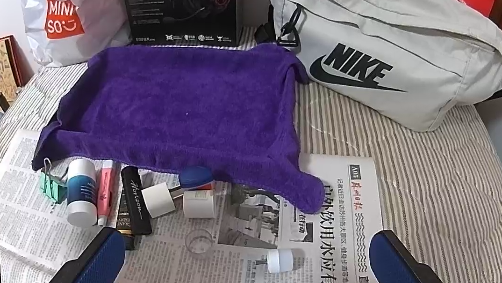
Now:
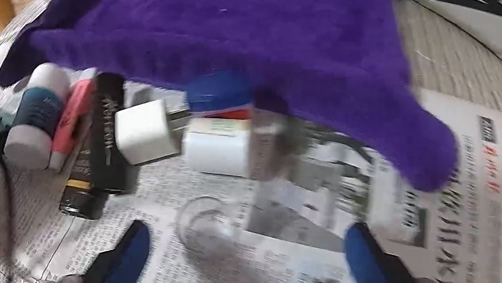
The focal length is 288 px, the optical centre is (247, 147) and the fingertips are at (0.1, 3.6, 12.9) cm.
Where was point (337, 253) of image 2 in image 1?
[264, 249]
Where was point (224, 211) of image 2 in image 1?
[206, 236]
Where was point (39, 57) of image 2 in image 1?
[64, 149]
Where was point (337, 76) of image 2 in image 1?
[256, 163]
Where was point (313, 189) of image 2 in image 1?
[249, 220]
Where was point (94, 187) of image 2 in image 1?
[133, 232]
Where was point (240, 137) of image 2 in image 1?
[209, 199]
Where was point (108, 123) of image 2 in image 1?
[136, 197]
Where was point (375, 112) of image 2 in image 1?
[276, 180]
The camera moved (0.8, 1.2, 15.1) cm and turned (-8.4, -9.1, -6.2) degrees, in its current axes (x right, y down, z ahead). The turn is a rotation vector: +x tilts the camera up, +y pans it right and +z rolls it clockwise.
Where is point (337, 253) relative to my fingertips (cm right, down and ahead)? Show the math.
Same point in image 1: (264, 249)
Lens distortion: large, but it mostly cancels out here
With the camera's turn undone = (264, 249) rotated by (8.4, 9.1, 6.2) degrees = (300, 209)
Disparity in y = 209 - 253 = -44 px
Pixels from centre = 209 - 147 = 62 px
Depth = (focal length × move down - pixels from centre × move ahead) / disparity = (288 × 1.2 - 62 × 15.1) / (-44) = (345.6 - 936.2) / (-44) = -590.6 / (-44) = 13.4 cm
Right of the camera ≈ 4.6 cm
Down from the camera ≈ 5.3 cm
From the fingertips = (right, down, depth) - fingertips = (4.6, 5.3, 13.4) - (0.1, 3.6, 12.9) = (4.5, 1.7, 0.5) cm
Between the fingers? maybe
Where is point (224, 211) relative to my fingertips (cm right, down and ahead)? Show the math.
Same point in image 1: (206, 236)
Lens distortion: too large to triangulate
Estimated depth ≈ 14.3 cm
Right of the camera = (x - centre x) × depth / focal length = (224 - 247) × 14.3 / 288 = -1.1 cm
Down from the camera = (y - centre y) × depth / focal length = (211 - 147) × 14.3 / 288 = 3.2 cm
From the fingertips = (right, down, depth) - fingertips = (-1.1, 3.2, 14.3) - (0.1, 3.6, 12.9) = (-1.2, -0.4, 1.4) cm
Between the fingers? maybe
